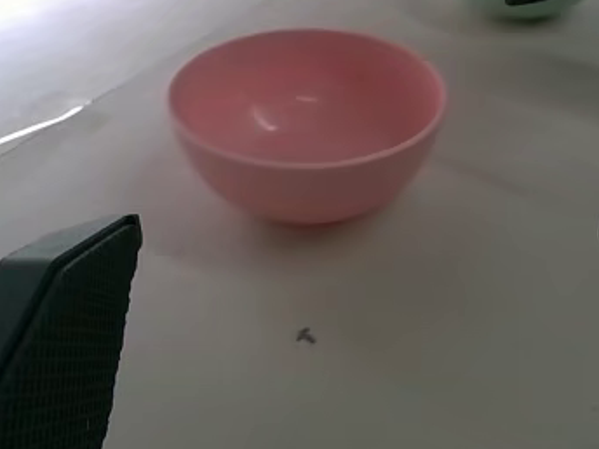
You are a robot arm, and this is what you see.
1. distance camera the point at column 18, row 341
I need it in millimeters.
Its depth is about 67 mm.
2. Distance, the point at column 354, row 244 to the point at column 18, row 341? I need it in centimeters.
About 22.6 cm, straight-line.
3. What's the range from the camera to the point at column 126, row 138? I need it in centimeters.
That's 36.2 cm.
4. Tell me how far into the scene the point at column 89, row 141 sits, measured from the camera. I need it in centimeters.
About 36.0 cm.
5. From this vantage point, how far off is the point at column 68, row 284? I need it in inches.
3.0 in from the camera.
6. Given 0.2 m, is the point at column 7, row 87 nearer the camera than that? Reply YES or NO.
NO.
